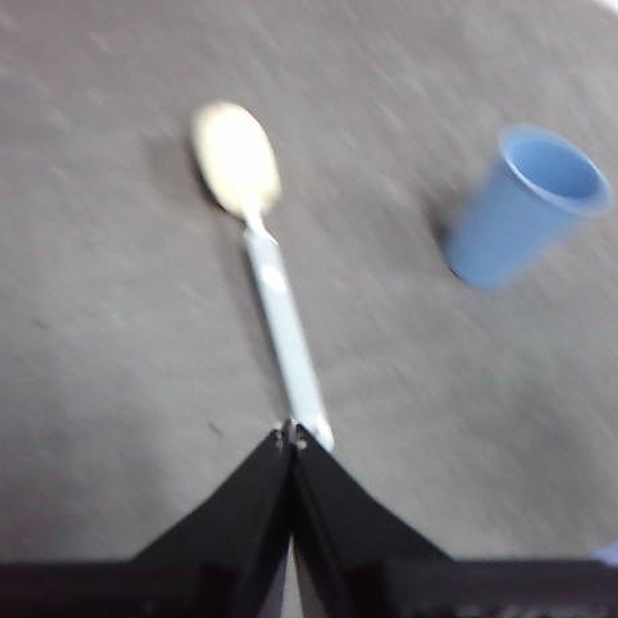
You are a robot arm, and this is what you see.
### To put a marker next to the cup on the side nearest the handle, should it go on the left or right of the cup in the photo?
left

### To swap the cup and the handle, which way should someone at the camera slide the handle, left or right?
right

